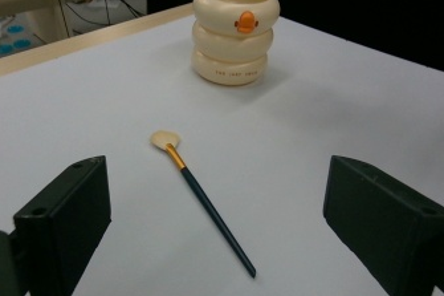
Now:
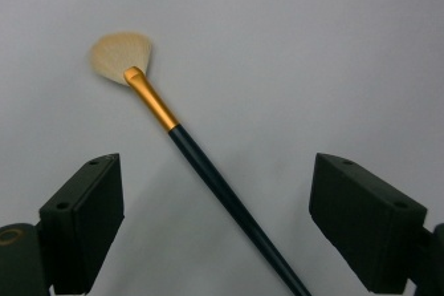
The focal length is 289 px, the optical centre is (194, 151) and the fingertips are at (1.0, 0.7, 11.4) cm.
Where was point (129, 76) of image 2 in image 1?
[167, 146]
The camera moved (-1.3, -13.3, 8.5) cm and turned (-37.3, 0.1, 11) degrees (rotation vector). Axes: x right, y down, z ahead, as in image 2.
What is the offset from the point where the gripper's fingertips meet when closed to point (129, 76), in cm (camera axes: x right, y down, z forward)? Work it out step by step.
Match in image 1: (167, 146)
Lens distortion: small
Without the rotation = (167, 146) rotated by (37.3, -0.1, -11) degrees = (137, -68)
Parallax in y = -68 - 76 = -144 px
Pixels from centre = -68 - 151 = -219 px
Depth = (focal length * move down - pixels from centre * move ahead) / parallax = (289 * (-13.3) - (-219) * 8.5) / (-144) = (-3843.7 - (-1861.5)) / (-144) = -1982.2 / (-144) = 13.8 cm
Right of the camera = (x - centre x) * depth / focal length = (129 - 194) * 13.8 / 289 = -3.1 cm
Down from the camera = (y - centre y) * depth / focal length = (76 - 151) * 13.8 / 289 = -3.6 cm
From the fingertips = (right, down, depth) - fingertips = (-3.1, -3.6, 13.8) - (1.0, 0.7, 11.4) = (-4.1, -4.3, 2.4) cm
Between the fingers? no
